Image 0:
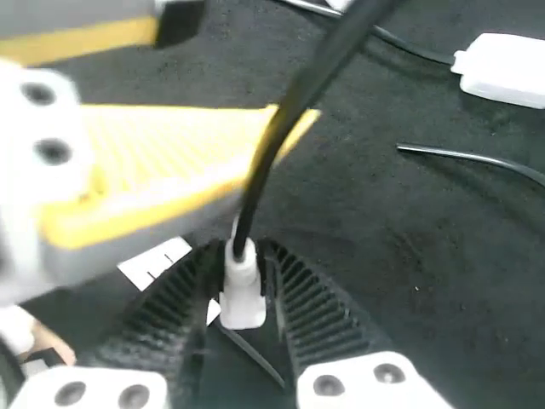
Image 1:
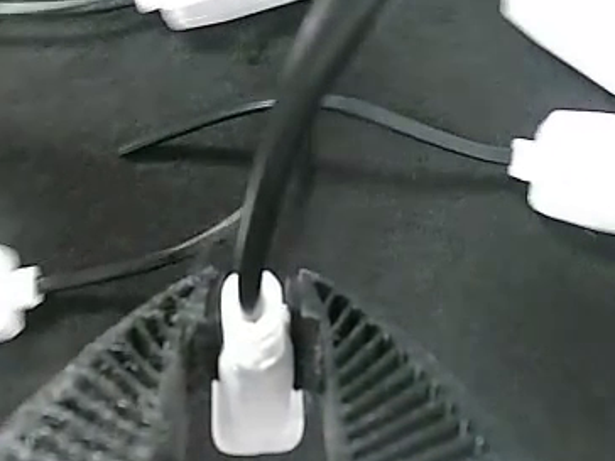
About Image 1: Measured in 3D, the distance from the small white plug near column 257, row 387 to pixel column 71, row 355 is 12.5 centimetres.
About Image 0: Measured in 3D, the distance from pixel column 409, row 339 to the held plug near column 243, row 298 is 11.5 centimetres.
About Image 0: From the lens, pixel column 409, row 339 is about 19.8 centimetres away.
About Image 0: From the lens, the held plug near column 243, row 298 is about 12.6 centimetres away.
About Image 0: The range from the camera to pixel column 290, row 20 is 23.0 centimetres.
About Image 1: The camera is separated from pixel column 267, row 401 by 12.8 centimetres.
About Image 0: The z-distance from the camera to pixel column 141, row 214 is 6.1 centimetres.
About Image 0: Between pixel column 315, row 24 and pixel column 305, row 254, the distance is 13.5 centimetres.
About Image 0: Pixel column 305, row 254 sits 20.7 centimetres from the camera.
